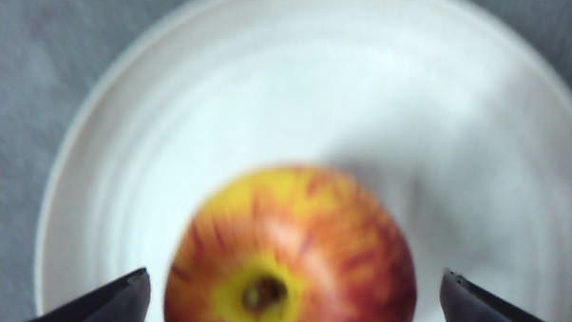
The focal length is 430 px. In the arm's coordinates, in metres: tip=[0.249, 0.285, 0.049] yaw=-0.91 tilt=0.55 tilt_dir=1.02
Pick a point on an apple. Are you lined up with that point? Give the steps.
Apple: at (291, 289)
Going straight down, the gripper lands at: (303, 279)
Offset right in the picture ≈ 0.003 m
Offset up in the picture ≈ -0.001 m
Picture right, in the arm's axes = (cos(yaw), sin(yaw)) = (cos(-0.91), sin(-0.91)) = (0.614, -0.790)
Picture up, in the arm's axes = (-sin(yaw), cos(yaw)) = (0.790, 0.614)
Move = offset right × picture right + offset up × picture up = 0.003 × (0.614, -0.790) + (-0.001) × (0.790, 0.614) = (0.001, -0.003) m
Goal = tip + move = (0.249, 0.285) + (0.001, -0.003) = (0.250, 0.282) m
Distance to move = √(0.001² + (-0.003)²) = 0.003 m
Lined up (within 0.02 m)? 0.003 < 0.02, so yes
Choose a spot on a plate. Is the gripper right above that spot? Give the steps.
Plate: at (277, 85)
Going straight down, the gripper lands at: (303, 279)
Offset right in the picture ≈ -0.016 m
Offset up in the picture ≈ 0.073 m
Picture right, in the arm's axes = (cos(yaw), sin(yaw)) = (cos(-0.91), sin(-0.91)) = (0.614, -0.790)
Picture up, in the arm's axes = (-sin(yaw), cos(yaw)) = (0.790, 0.614)
Move = offset right × picture right + offset up × picture up = -0.016 × (0.614, -0.790) + 0.073 × (0.790, 0.614) = (0.048, 0.057) m
Goal = tip + move = (0.249, 0.285) + (0.048, 0.057) = (0.297, 0.342) m
Distance to move = √(0.048² + 0.057²) = 0.075 m
Lined up (within 0.02 m)? 0.075 ≥ 0.02, so no
